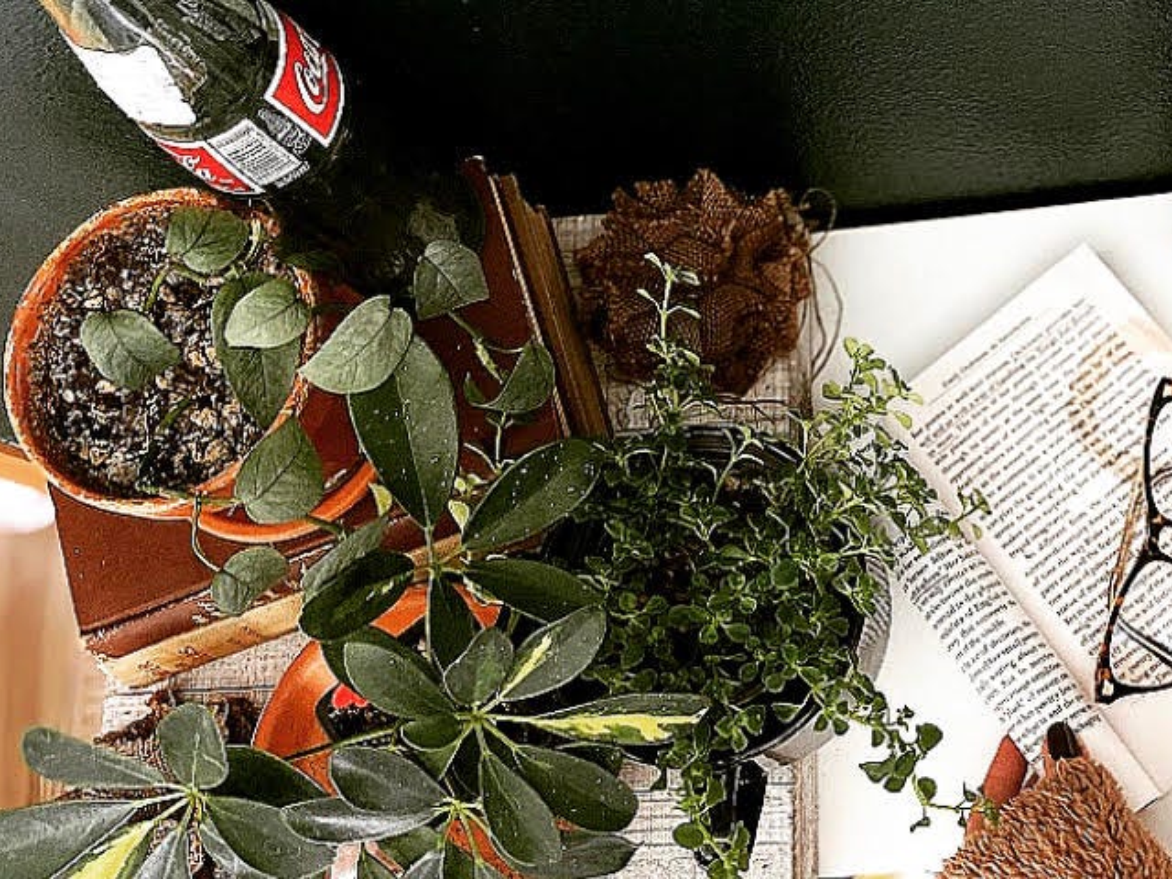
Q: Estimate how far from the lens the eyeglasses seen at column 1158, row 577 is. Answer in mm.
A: 975 millimeters
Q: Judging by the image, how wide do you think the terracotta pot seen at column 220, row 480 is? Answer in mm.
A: 134 millimeters
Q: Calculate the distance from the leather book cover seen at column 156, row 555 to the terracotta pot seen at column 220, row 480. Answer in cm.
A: 11.7 centimeters
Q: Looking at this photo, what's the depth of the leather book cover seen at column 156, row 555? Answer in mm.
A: 936 millimeters
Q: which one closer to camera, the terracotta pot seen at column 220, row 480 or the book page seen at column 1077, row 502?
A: the terracotta pot
